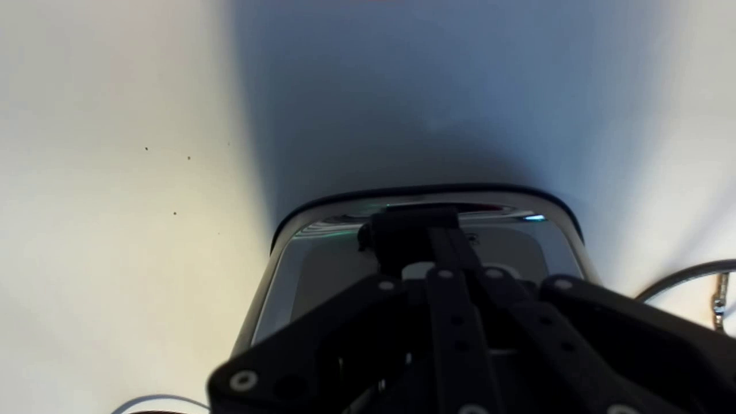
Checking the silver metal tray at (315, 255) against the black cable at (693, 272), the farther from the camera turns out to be the black cable.
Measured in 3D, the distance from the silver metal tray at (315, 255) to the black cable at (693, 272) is 21.2 cm.
